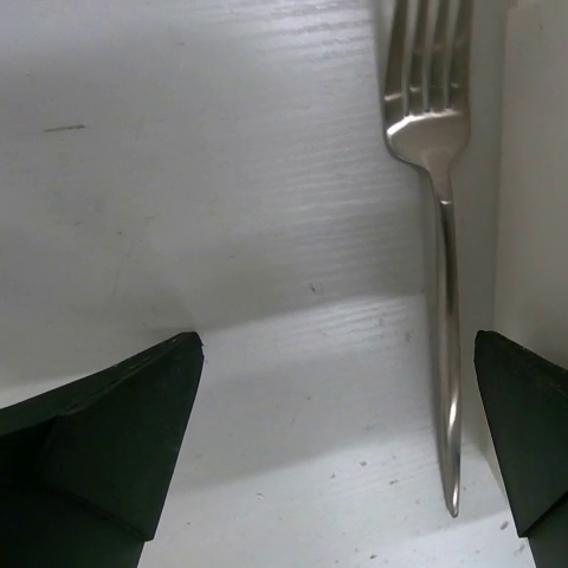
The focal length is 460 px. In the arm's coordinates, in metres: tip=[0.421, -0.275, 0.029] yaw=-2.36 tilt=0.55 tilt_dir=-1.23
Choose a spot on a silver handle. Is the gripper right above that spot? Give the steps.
Silver handle: pixel (447, 289)
Spot straight below the gripper: (327, 325)
Gap right in the picture ≈ 0.042 m
Gap up in the picture ≈ 0.010 m
Picture right, in the arm's axes = (cos(yaw), sin(yaw)) = (cos(-2.36), sin(-2.36)) = (-0.710, -0.704)
Picture up, in the arm's axes = (-sin(yaw), cos(yaw)) = (0.704, -0.710)
Move = gap right × picture right + gap up × picture up = 0.042 × (-0.710, -0.704) + 0.010 × (0.704, -0.710) = (-0.023, -0.037) m
Goal = tip + move = (0.421, -0.275) + (-0.023, -0.037) = (0.398, -0.312) m
Length of the move = √((-0.023)² + (-0.037)²) = 0.044 m
Lined up (within 0.02 m)? 0.044 ≥ 0.02, so no
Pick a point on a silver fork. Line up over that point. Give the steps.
Silver fork: pixel (426, 107)
Spot straight below the gripper: (327, 325)
Gap right in the picture ≈ 0.030 m
Gap up in the picture ≈ 0.070 m
Picture right, in the arm's axes = (cos(yaw), sin(yaw)) = (cos(-2.36), sin(-2.36)) = (-0.710, -0.704)
Picture up, in the arm's axes = (-sin(yaw), cos(yaw)) = (0.704, -0.710)
Move = gap right × picture right + gap up × picture up = 0.030 × (-0.710, -0.704) + 0.070 × (0.704, -0.710) = (0.028, -0.071) m
Goal = tip + move = (0.421, -0.275) + (0.028, -0.071) = (0.449, -0.346) m
Length of the move = √(0.028² + (-0.071)²) = 0.076 m
Lined up to begin with (within 0.02 m)? 0.076 ≥ 0.02, so no
